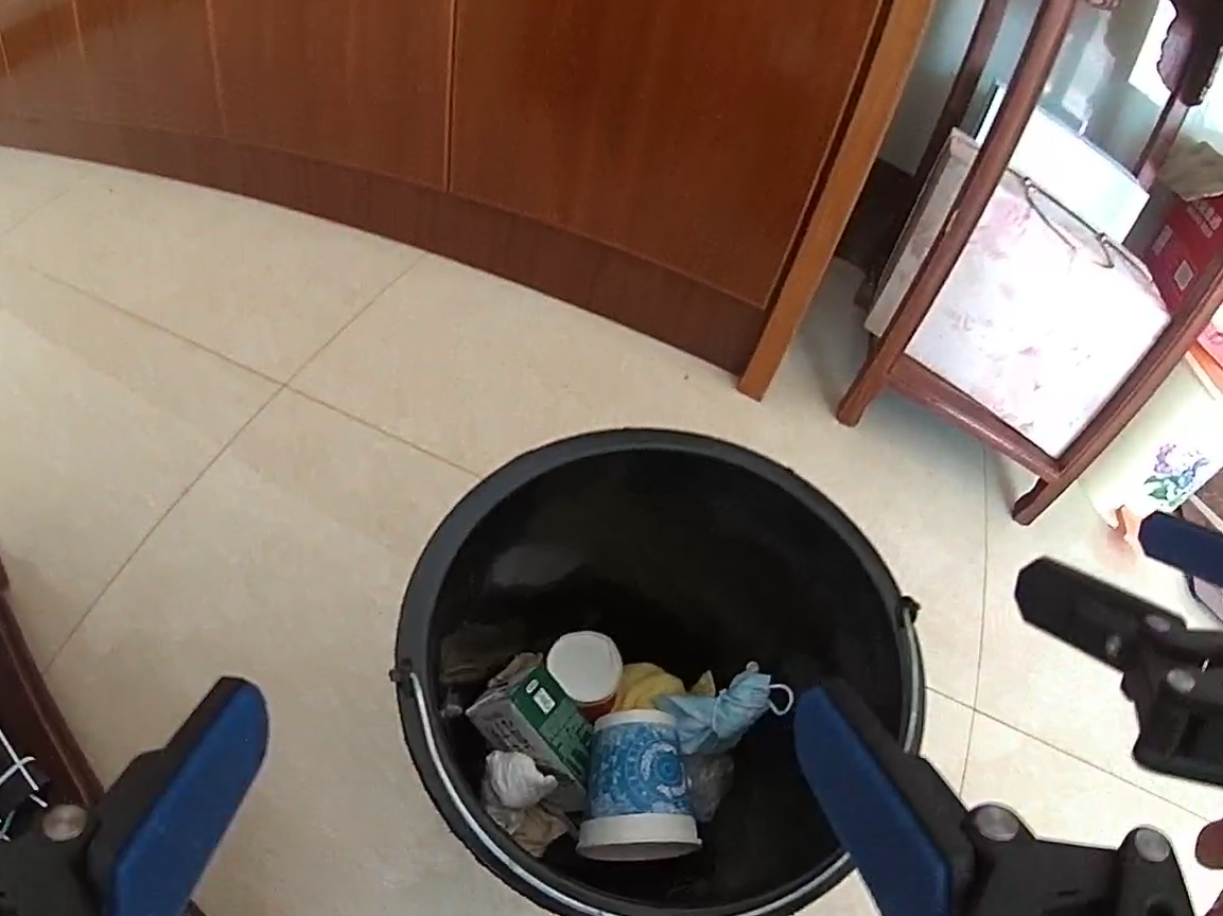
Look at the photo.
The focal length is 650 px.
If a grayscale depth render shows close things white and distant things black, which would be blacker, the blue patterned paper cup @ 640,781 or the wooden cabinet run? the wooden cabinet run
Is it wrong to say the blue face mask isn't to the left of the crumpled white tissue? no
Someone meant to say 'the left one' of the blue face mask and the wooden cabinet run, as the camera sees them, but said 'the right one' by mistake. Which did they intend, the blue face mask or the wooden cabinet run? the wooden cabinet run
